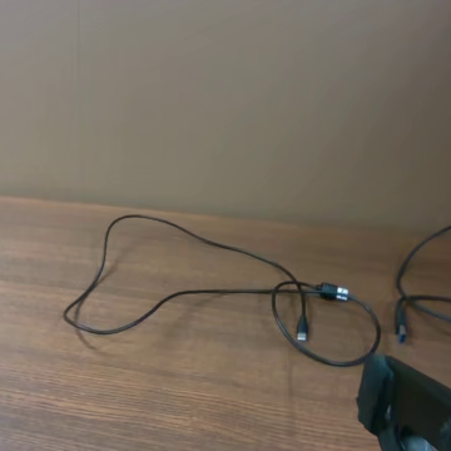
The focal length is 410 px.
Q1. How far must you still advance to be level with the small connector near (332, 292)? [cm] Just the number.
A1. 30.3

Q2. Does the small connector near (332, 292) appear on the left or right relative to the tool tip?
A2. right

